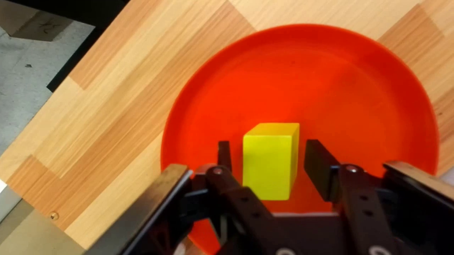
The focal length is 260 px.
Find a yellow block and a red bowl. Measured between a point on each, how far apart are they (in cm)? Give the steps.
Yellow block: at (267, 166), depth ≈ 15.3 cm
Red bowl: at (312, 77), depth ≈ 18.0 cm
Difference in the image plane ≈ 6.8 cm
Depth difference = 18.0 − 15.3 = 2.7 cm
Straight-line distance = √(difference in the image plane² + depth difference²) = √(6.8² + 2.7²) = 7.3 cm
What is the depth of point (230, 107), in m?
0.188
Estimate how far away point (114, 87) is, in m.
0.191
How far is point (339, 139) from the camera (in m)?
0.189
